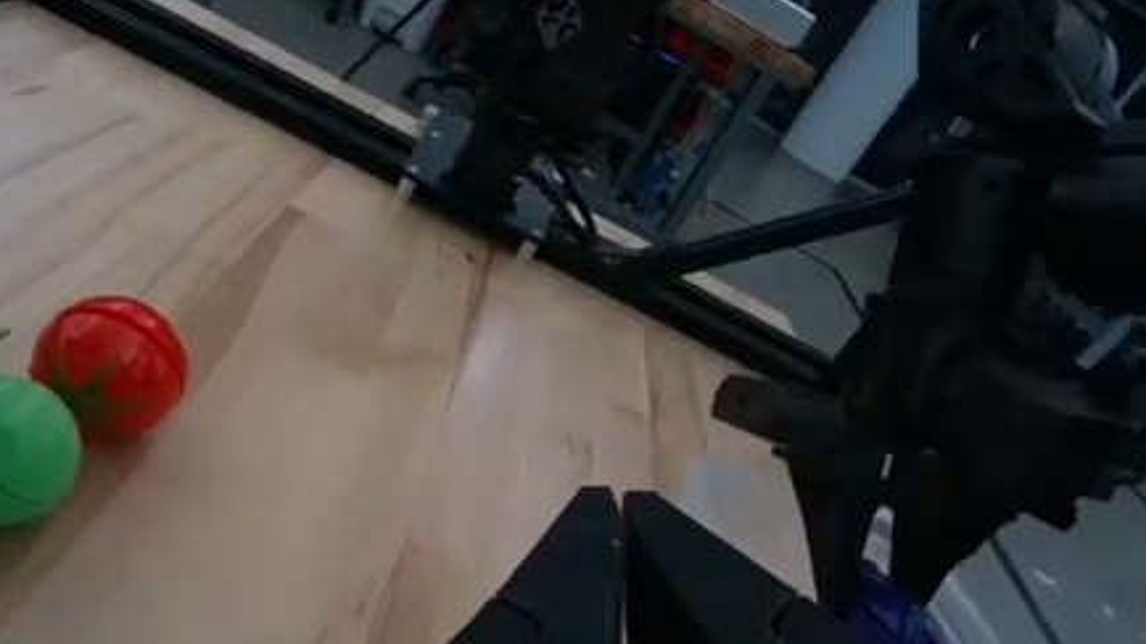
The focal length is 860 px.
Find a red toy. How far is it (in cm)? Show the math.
Location: (106, 349)
Edges: (64, 311), (165, 416)
Span in pixels = √((165 − 64)² + (416 − 311)²) = 146 px
Physical span ≈ 5.2 cm
Distance = focal length × physical span / span in pixels = 860 × 5.2 / 146 = 30.6 cm
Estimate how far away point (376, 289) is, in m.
0.54
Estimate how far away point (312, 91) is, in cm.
70.7
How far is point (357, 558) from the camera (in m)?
0.35
